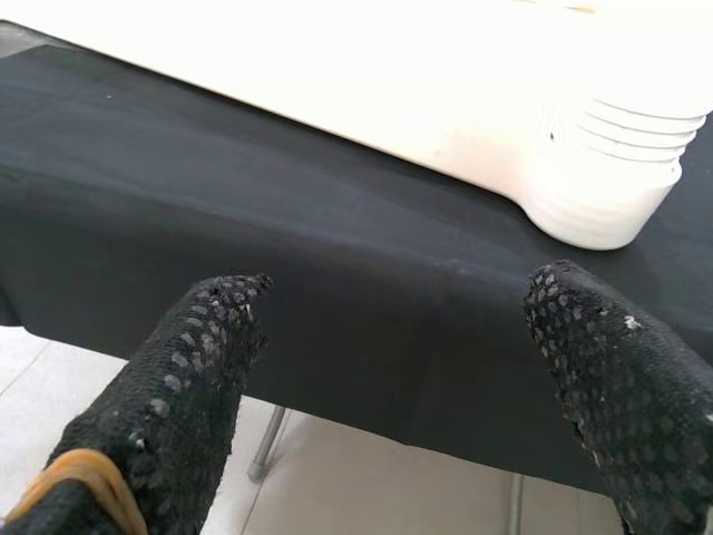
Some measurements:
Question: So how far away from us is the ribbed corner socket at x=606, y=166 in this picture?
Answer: about 198mm

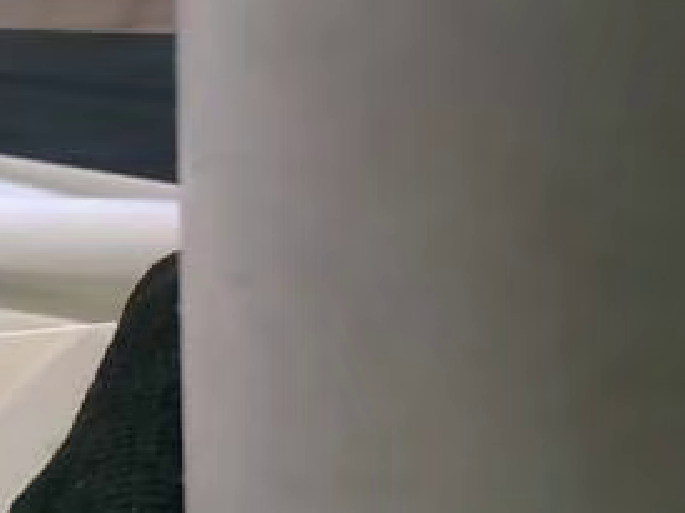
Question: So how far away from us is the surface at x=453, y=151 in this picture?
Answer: about 47mm

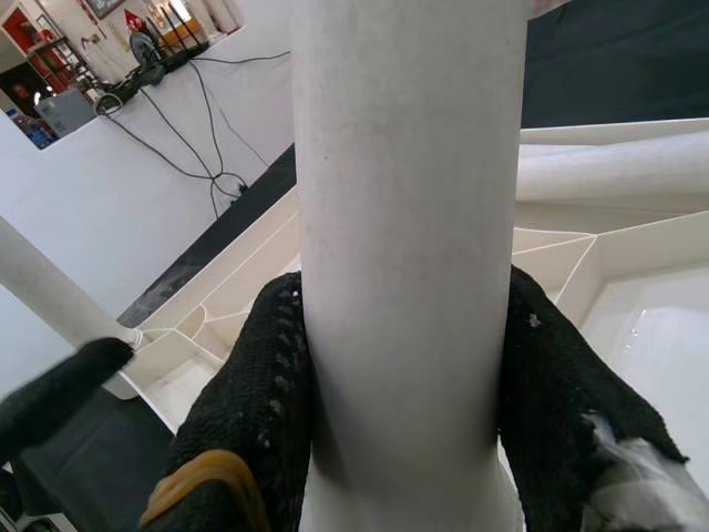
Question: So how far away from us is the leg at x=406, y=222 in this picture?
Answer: about 60mm

